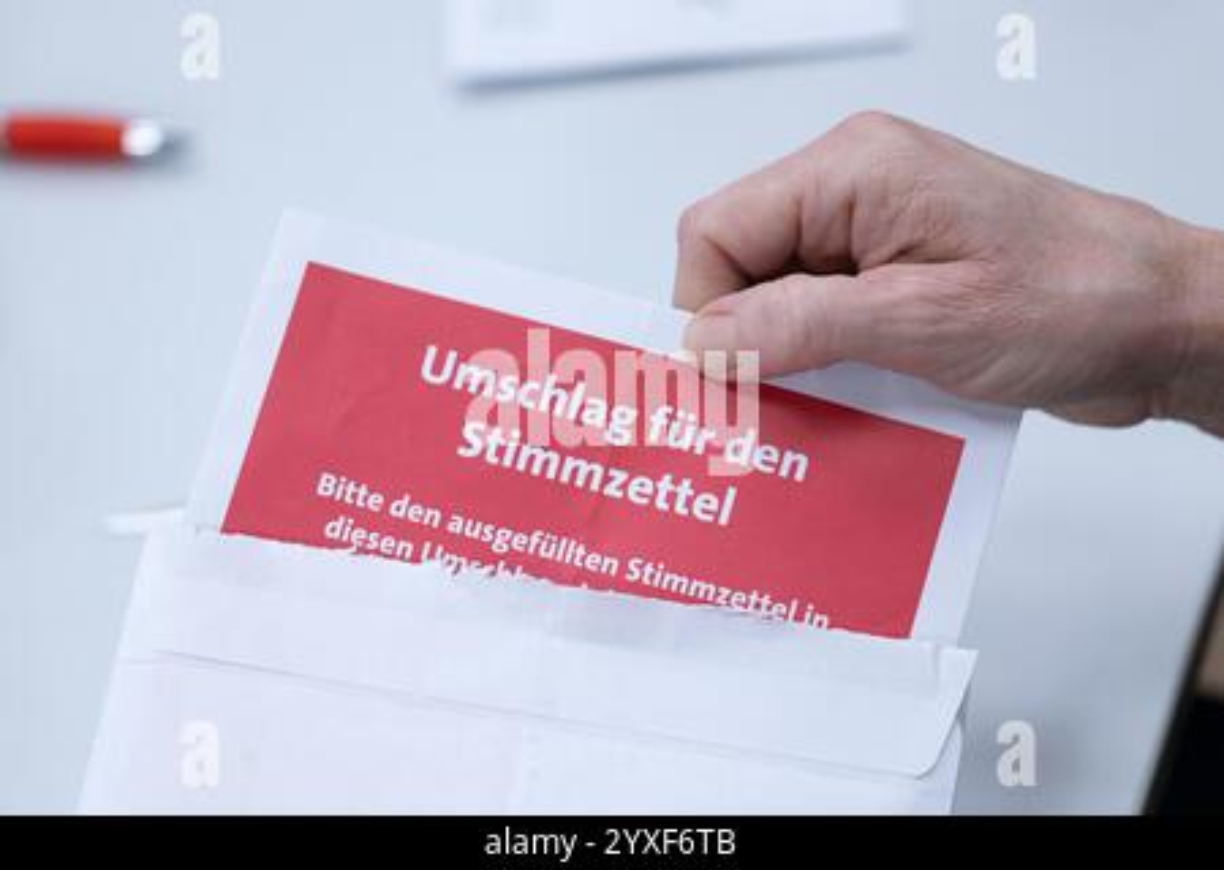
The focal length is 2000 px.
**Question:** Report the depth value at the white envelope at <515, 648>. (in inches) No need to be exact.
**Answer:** 16 in

